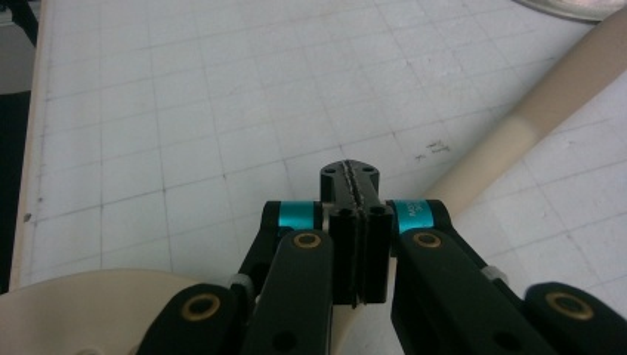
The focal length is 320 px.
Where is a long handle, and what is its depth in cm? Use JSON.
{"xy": [581, 59], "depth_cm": 15.2}
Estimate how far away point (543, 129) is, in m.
0.137
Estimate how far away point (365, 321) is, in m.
0.099
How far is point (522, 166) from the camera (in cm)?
13.0
